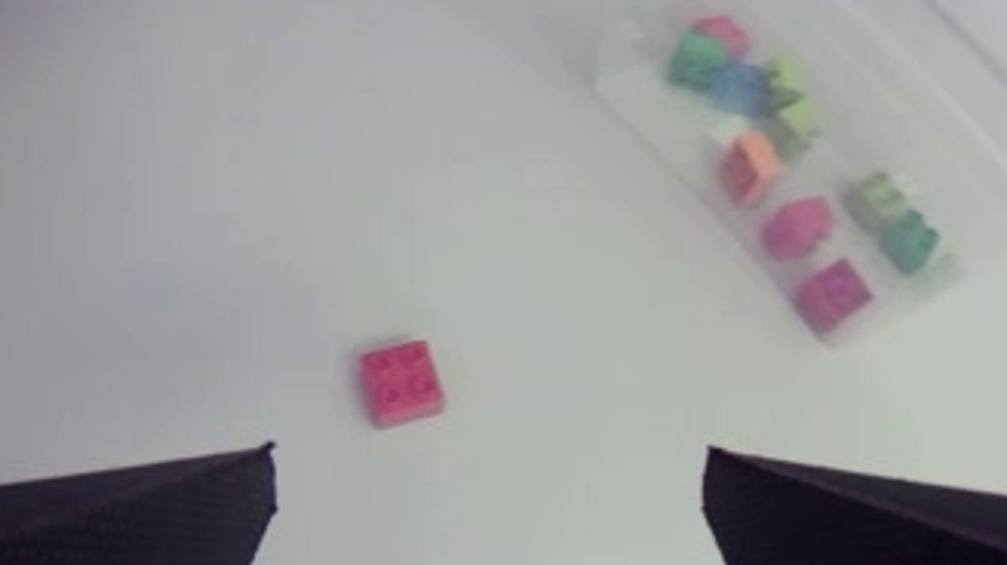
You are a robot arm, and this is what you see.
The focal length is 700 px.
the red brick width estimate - 3.8 cm
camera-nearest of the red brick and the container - The red brick
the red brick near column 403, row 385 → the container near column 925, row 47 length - 36.6 cm
